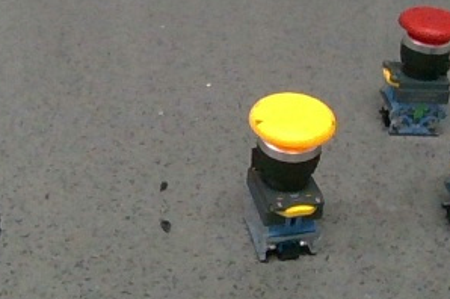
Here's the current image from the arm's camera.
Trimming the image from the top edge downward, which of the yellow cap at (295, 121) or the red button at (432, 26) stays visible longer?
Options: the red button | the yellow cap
the yellow cap
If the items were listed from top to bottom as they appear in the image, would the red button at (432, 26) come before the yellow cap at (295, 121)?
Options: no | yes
yes
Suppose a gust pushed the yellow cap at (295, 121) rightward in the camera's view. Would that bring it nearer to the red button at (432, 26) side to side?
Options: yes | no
yes
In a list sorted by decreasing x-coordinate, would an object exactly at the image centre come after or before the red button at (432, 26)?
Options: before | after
after
